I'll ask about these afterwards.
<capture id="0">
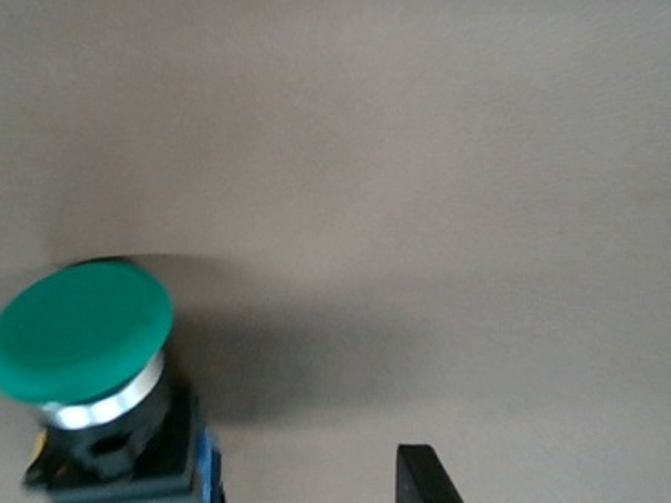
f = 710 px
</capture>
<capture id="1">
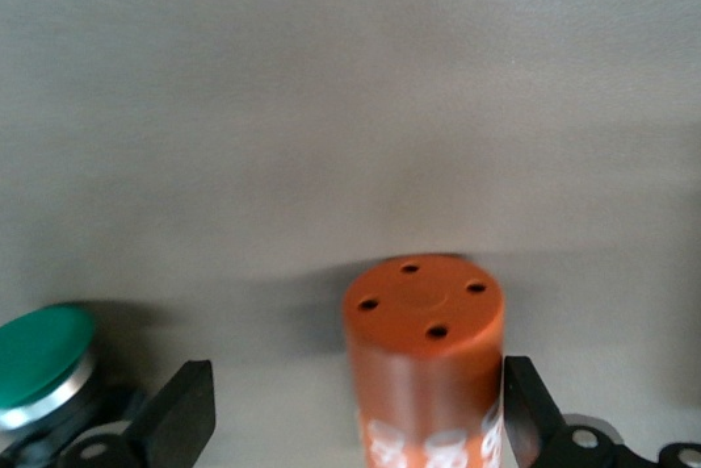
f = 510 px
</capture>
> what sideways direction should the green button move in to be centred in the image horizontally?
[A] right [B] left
A
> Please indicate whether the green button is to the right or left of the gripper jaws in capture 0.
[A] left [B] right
A
